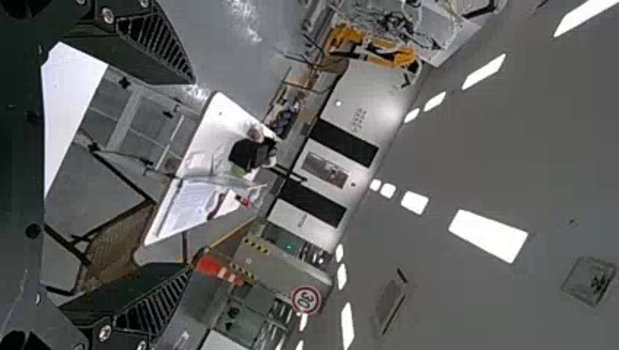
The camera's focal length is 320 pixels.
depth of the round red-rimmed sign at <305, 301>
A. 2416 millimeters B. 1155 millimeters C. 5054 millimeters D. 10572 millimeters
C
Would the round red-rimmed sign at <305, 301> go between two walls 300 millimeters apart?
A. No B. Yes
A
